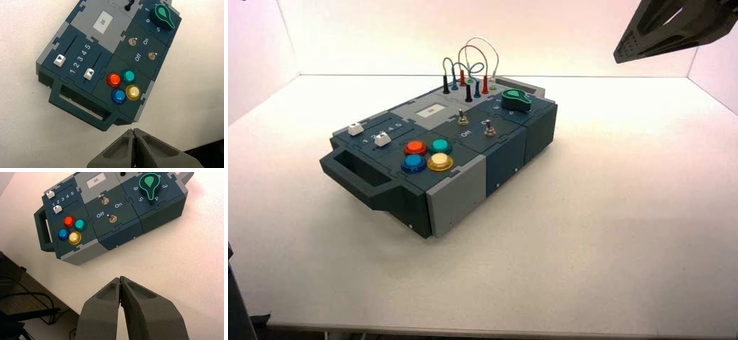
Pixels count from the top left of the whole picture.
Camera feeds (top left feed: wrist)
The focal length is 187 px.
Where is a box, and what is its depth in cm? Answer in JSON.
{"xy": [107, 64], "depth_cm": 37.7}
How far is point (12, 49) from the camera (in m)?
0.390
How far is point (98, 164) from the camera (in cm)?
8.1
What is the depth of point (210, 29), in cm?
64.6
